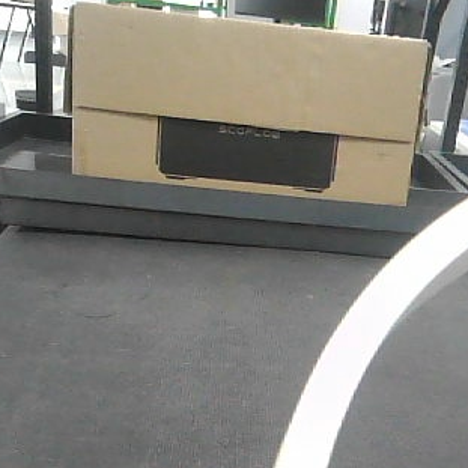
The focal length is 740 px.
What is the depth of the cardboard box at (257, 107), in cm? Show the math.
True span ≈ 45.0 cm
Opposite edges: (72, 87), (418, 125)
Span in the image = √((418 − 72)² + (125 − 87)²) = 348 px
Distance = focal length × true span ÷ span in the image = 740 × 45.0 ÷ 348 = 95.7 cm
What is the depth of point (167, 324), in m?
0.78
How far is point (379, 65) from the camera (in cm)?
96.4
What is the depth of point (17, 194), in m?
0.97
